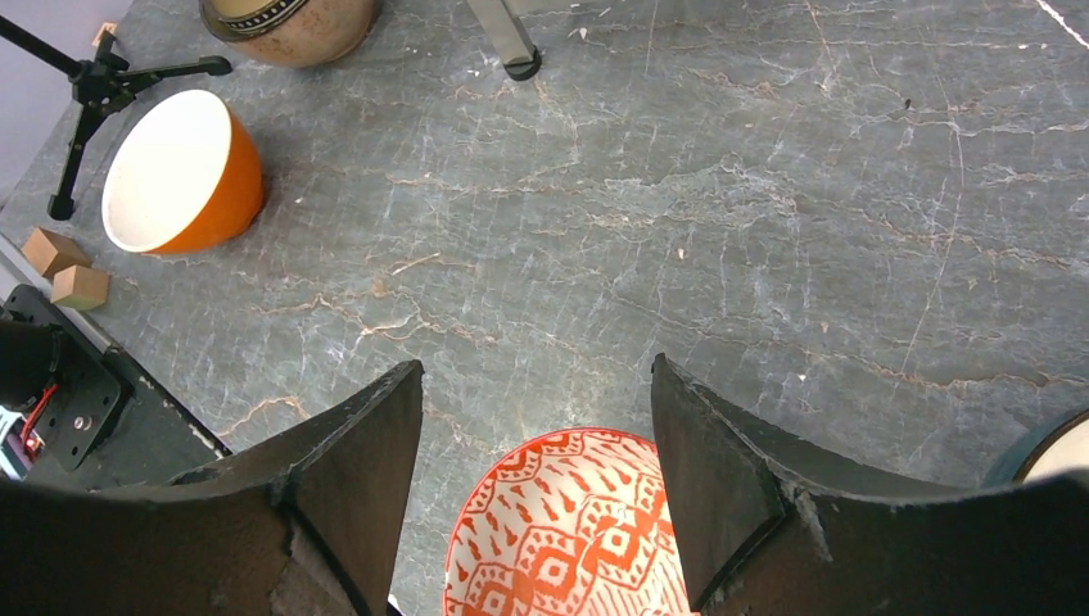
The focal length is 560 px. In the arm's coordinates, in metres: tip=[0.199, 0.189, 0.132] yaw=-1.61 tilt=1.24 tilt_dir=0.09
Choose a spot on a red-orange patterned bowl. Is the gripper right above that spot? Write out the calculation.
Red-orange patterned bowl: pixel (561, 542)
Spot straight below the gripper: (636, 424)
Gap right in the picture ~ -0.033 m
Gap up in the picture ~ -0.051 m
Picture right, in the arm's axes = (cos(yaw), sin(yaw)) = (cos(-1.61), sin(-1.61)) = (-0.039, -0.999)
Picture up, in the arm's axes = (-sin(yaw), cos(yaw)) = (0.999, -0.039)
Move = gap right * picture right + gap up * picture up = -0.033 * (-0.039, -0.999) + (-0.051) * (0.999, -0.039) = (-0.050, 0.035) m
New position = tip + move = (0.199, 0.189) + (-0.050, 0.035) = (0.149, 0.224) m
Distance to move = sqrt((-0.050)**2 + 0.035**2) = 0.061 m
Lined up (within 0.02 m)? 0.061 >= 0.02, so no
